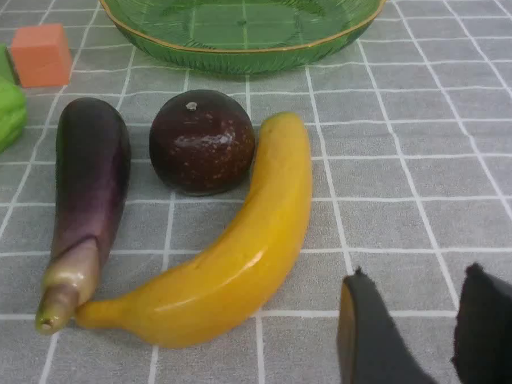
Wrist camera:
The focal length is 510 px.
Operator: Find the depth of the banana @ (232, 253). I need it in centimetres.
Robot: Roughly 23.7 centimetres.
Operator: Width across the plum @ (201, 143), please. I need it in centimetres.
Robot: 6.5 centimetres, roughly.
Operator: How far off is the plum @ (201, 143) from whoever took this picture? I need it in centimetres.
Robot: About 29.7 centimetres from the camera.
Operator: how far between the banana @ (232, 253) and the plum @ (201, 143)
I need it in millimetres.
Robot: approx 84 millimetres
